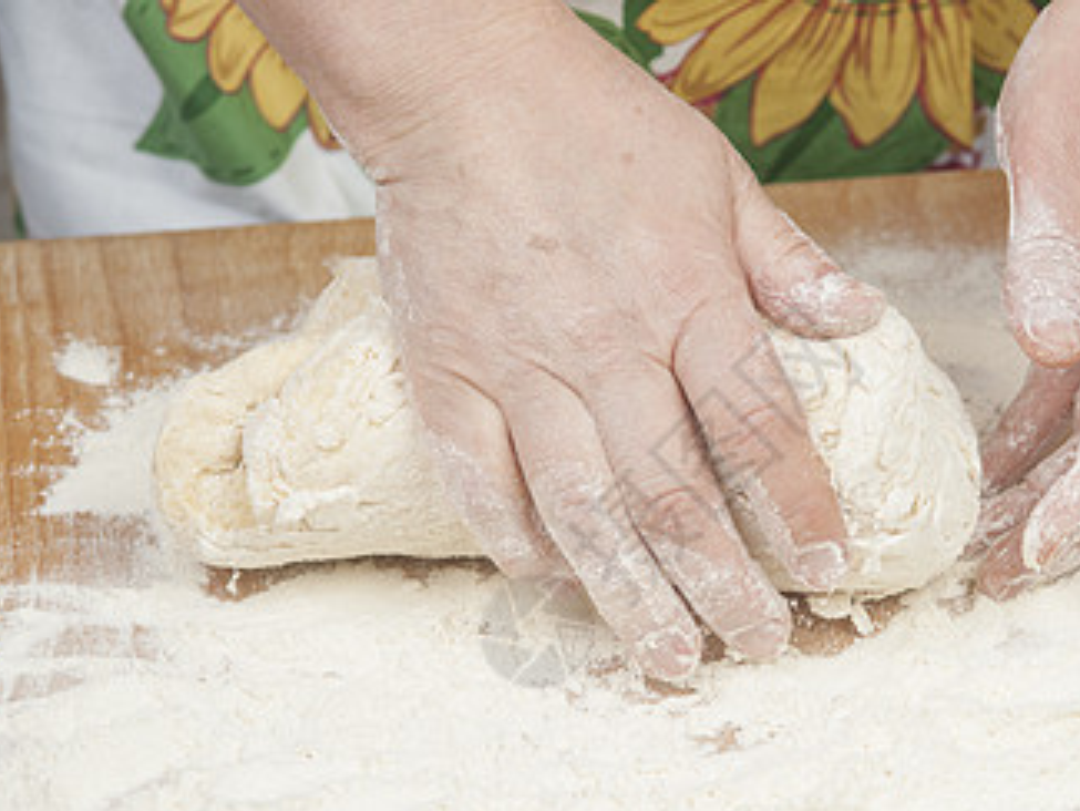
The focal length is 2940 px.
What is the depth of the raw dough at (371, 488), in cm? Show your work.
Opposite edges: (167, 410), (979, 452)
Actual span ≈ 18.8 cm
Span in the image = √((979 − 167)² + (452 − 410)²) = 813 px
Distance from the camera = focal length × actual span ÷ span in the image = 2940 × 18.8 ÷ 813 = 68.0 cm
